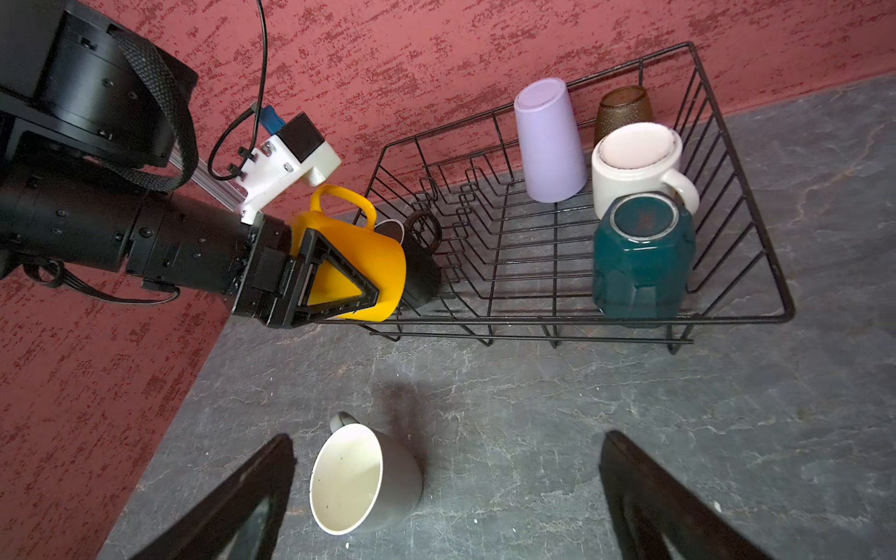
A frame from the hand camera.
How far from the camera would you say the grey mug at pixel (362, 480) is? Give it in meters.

It's roughly 0.333 meters from the lens.

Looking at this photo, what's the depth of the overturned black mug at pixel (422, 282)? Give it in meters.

Estimated at 0.429 meters.

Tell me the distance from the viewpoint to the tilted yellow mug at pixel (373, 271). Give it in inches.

Around 10.8 inches.

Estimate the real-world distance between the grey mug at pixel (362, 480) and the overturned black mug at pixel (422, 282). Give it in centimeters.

It's about 22.3 centimeters.

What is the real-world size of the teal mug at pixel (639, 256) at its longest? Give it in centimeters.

It comes to about 10.8 centimeters.

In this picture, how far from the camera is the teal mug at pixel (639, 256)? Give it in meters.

Roughly 0.246 meters.

